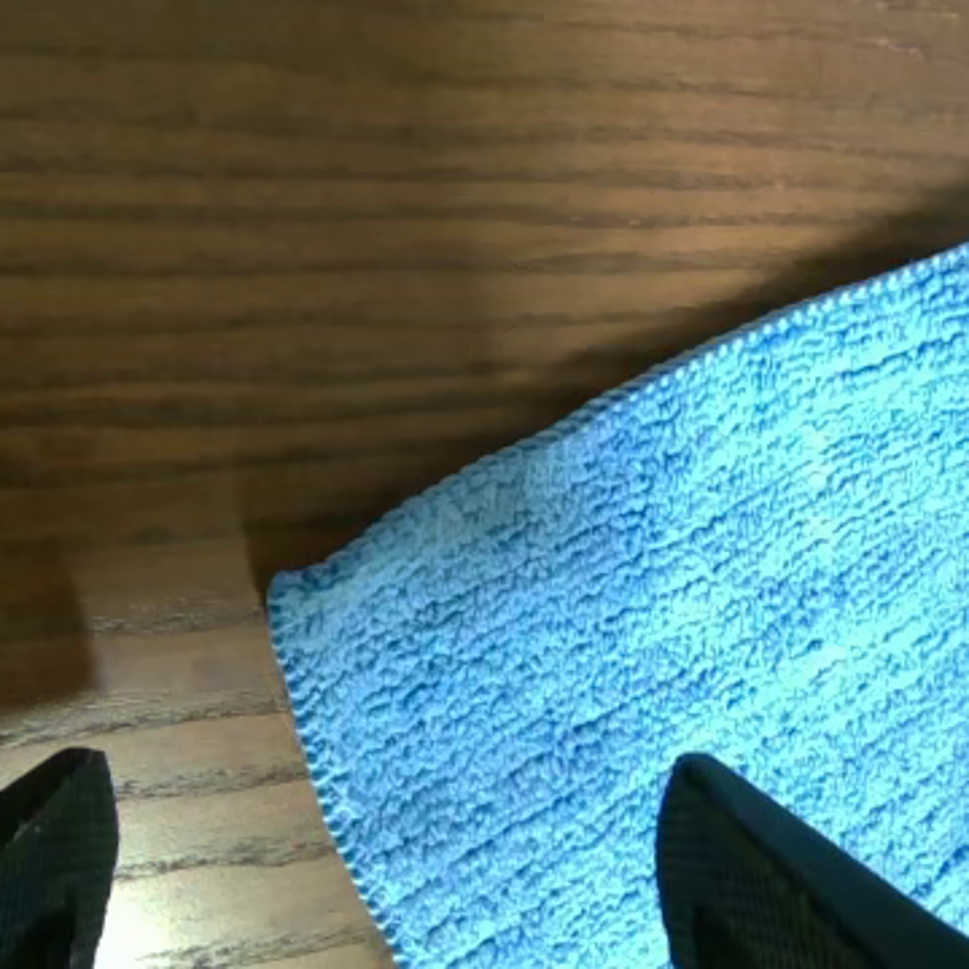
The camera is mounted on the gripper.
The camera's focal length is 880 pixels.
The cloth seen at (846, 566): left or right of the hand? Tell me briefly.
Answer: The cloth seen at (846, 566) is positioned to the gripper's right.
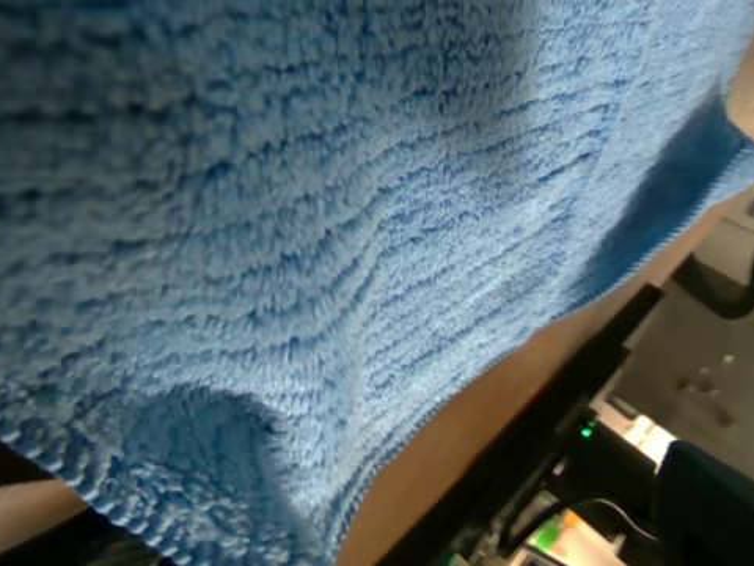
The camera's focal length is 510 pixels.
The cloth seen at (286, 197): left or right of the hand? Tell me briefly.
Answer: The cloth seen at (286, 197) is positioned to the gripper's left.
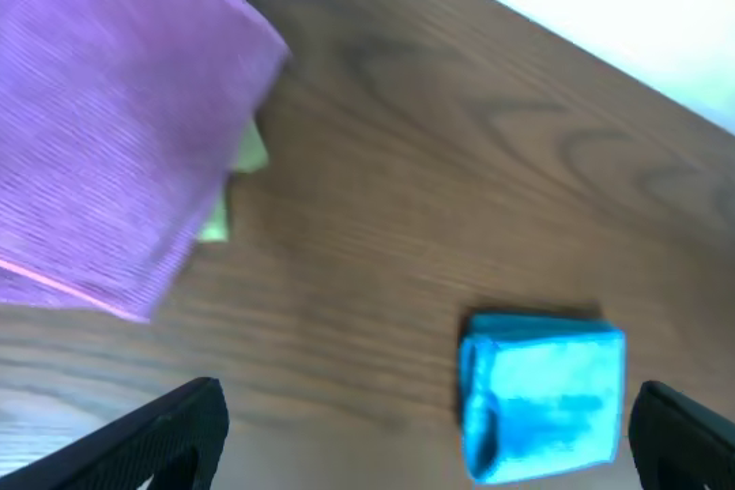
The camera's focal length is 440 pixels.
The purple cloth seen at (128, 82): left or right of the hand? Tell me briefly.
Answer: The purple cloth seen at (128, 82) is positioned to the gripper's left.
